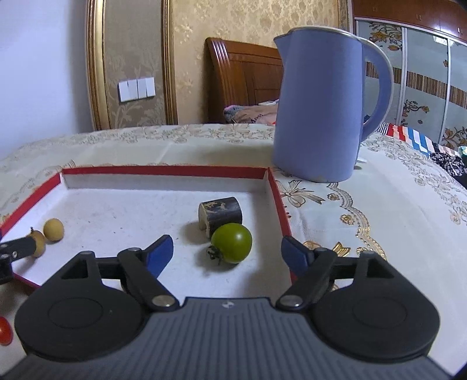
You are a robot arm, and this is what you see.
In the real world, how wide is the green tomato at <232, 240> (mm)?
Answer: 33 millimeters.
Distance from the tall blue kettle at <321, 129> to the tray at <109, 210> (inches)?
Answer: 11.9 inches.
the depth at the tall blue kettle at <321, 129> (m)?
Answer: 0.280 meters.
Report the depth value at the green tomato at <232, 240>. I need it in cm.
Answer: 16.5 centimeters.
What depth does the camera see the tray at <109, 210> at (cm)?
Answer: 24.0 centimeters.
